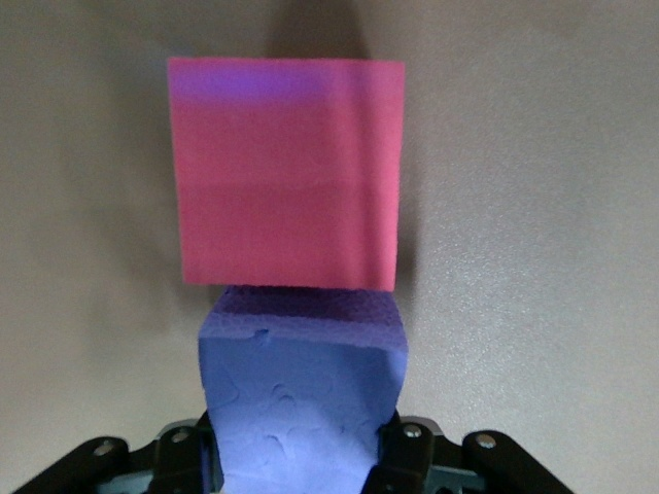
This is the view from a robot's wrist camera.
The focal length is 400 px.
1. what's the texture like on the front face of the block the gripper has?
uneven, with small dents and creases
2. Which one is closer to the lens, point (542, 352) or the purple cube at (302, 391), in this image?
the purple cube at (302, 391)
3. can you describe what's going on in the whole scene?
a black gripper is holding a bluish-purple block between its fingers at the bottom of the view. a pinkish-red block sits right past it, lined up with its far edge. the surface behind them is plain and greyish-beige, with some soft shadows.
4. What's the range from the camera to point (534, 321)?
about 16.8 cm
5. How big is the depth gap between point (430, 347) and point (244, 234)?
about 6.9 cm
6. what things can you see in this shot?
two foam-like blocks and black gripper fingers
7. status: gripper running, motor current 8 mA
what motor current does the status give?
8 mA
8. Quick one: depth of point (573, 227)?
about 15.8 cm
